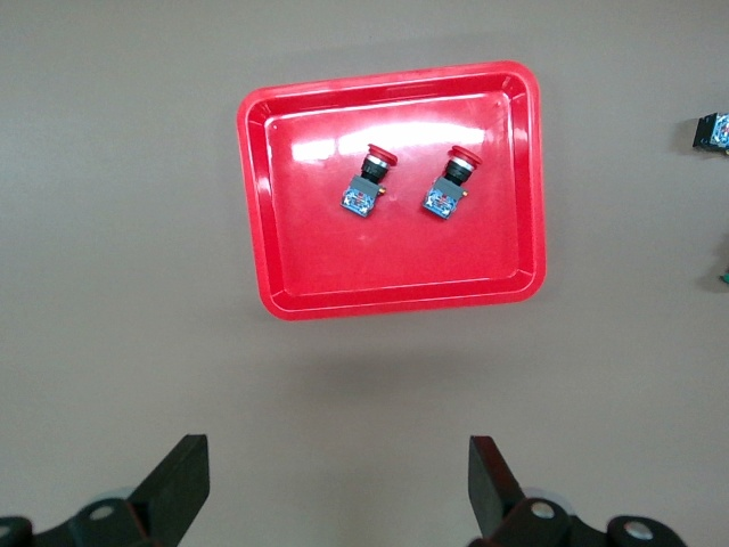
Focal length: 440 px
Before grasping the red tray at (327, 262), does the gripper need to go left? Yes or no?
yes
Is the red tray beyond where the jaws end up after a 7.9 inches advance along their pointing direction? Yes or no?
yes
